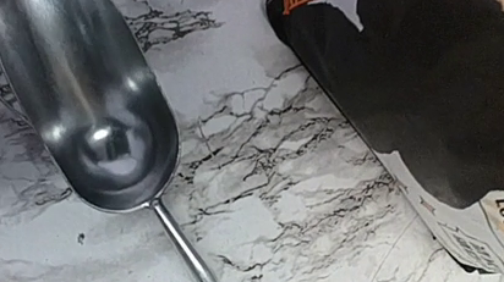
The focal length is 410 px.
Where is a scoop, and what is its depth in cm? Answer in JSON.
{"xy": [83, 82], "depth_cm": 16.9}
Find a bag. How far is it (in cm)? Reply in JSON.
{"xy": [445, 23], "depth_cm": 12.7}
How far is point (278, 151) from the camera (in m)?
0.239
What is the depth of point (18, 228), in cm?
19.2
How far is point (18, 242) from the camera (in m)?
0.191
